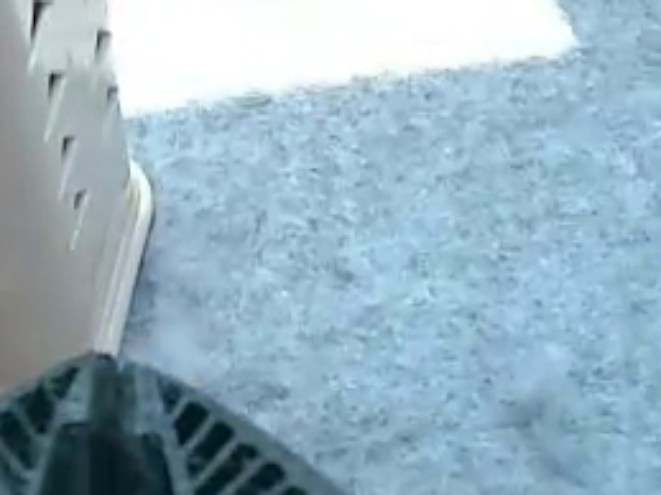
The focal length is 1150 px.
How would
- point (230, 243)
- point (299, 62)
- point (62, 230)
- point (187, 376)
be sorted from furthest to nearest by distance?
point (299, 62) → point (230, 243) → point (187, 376) → point (62, 230)

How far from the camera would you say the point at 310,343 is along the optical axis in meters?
0.252

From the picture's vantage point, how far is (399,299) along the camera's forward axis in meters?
0.259

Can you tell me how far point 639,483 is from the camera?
23.7 cm

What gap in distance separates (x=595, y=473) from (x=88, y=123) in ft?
0.397

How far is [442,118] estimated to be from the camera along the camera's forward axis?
11.44 inches

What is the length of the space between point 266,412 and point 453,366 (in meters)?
0.041

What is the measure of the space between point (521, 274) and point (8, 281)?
0.118 meters

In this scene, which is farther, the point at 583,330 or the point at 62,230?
the point at 583,330

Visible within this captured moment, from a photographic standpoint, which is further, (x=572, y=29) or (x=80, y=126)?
(x=572, y=29)

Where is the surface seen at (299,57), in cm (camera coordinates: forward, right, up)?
(30.2, -0.8, 5.0)

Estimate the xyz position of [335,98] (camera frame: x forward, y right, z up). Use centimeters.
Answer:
(29.4, 0.1, 3.8)

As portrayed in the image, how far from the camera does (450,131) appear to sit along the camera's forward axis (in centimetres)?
28.8

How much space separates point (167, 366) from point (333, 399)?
36 mm

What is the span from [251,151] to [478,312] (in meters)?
0.068

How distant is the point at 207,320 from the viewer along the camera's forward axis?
25.4 centimetres

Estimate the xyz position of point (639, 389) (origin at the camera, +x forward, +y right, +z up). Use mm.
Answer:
(250, 63, -29)

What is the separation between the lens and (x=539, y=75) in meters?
0.301

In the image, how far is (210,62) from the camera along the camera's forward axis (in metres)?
0.300

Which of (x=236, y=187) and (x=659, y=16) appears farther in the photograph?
(x=659, y=16)

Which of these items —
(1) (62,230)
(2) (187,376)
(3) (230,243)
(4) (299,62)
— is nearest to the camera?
(1) (62,230)

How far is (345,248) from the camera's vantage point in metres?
0.267

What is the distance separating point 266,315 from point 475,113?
3.11 inches
